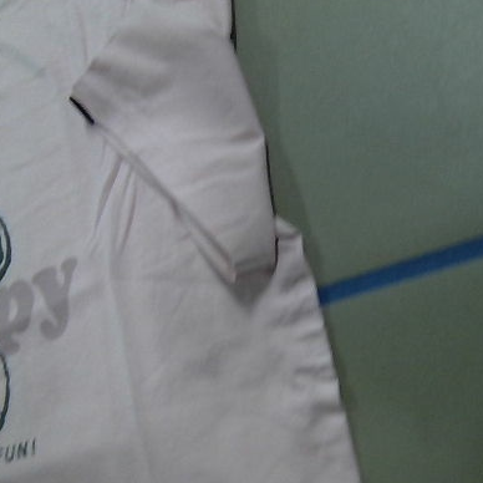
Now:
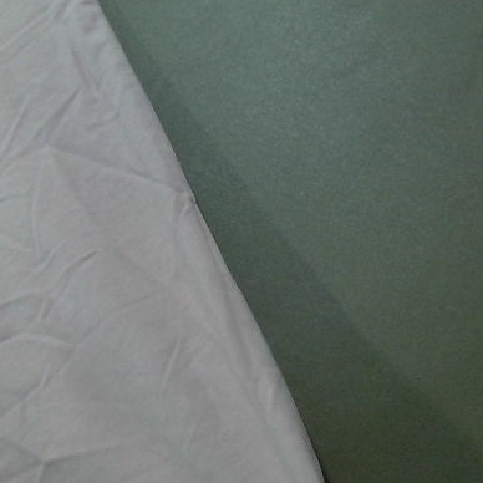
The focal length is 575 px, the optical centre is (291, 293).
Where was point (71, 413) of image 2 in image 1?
out of view
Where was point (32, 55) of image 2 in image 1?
out of view
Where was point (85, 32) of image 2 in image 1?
out of view
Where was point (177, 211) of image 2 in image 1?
out of view
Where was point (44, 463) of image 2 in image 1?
out of view
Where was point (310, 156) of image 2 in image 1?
out of view
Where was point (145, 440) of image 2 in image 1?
out of view
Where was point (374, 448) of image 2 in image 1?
out of view
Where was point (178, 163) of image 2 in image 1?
out of view
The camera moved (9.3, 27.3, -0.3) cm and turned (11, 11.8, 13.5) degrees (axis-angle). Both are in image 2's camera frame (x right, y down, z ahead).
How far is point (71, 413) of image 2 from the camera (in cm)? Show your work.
Match in image 1: out of view, so can't triangulate
Estimated depth ≈ 21.1 cm
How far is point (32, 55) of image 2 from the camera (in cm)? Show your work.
Match in image 1: out of view, so can't triangulate
Estimated depth ≈ 25.3 cm
